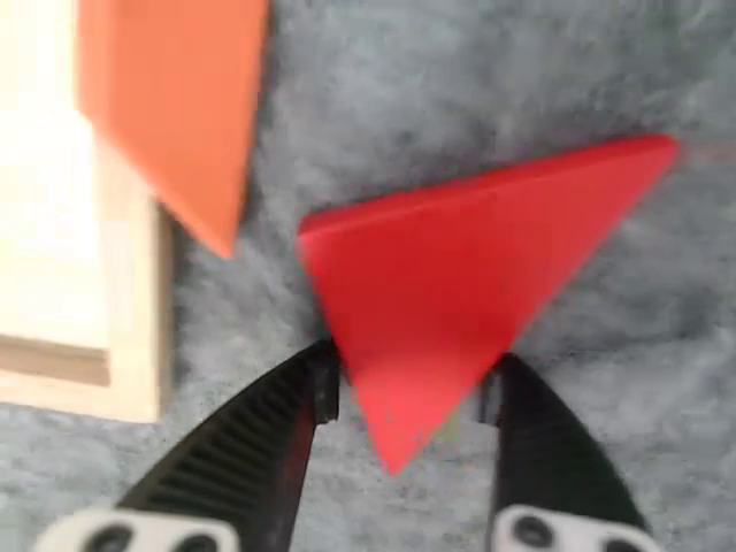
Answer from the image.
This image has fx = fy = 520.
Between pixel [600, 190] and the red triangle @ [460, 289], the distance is 3.2 centimeters.
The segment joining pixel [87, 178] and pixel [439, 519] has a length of 12.7 centimeters.
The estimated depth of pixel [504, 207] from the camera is 9.7 centimeters.
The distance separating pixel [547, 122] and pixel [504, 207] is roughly 1.7 centimeters.
